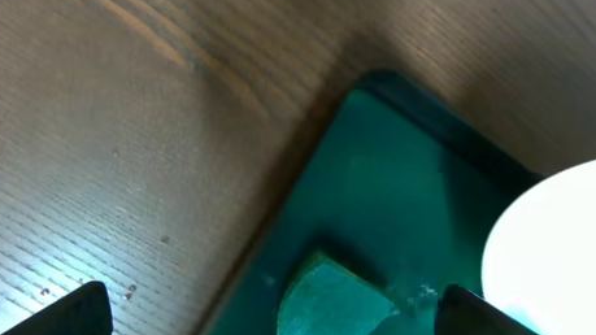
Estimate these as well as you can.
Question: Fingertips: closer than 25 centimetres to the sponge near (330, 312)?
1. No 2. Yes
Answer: 2. Yes

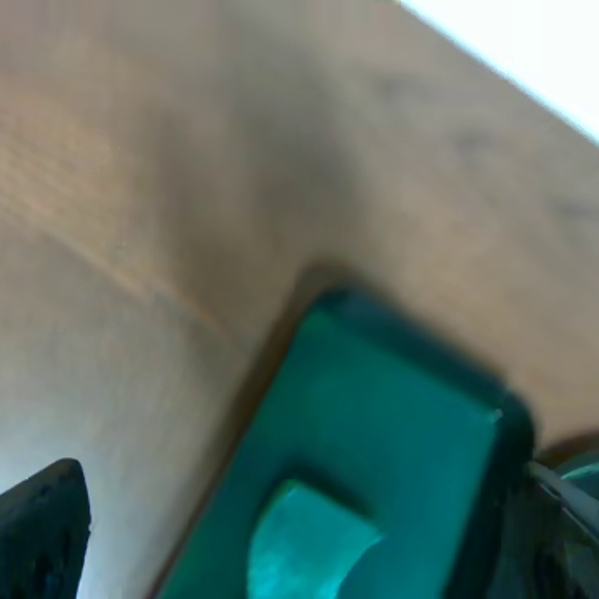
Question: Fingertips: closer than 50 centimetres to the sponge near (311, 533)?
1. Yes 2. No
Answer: 1. Yes

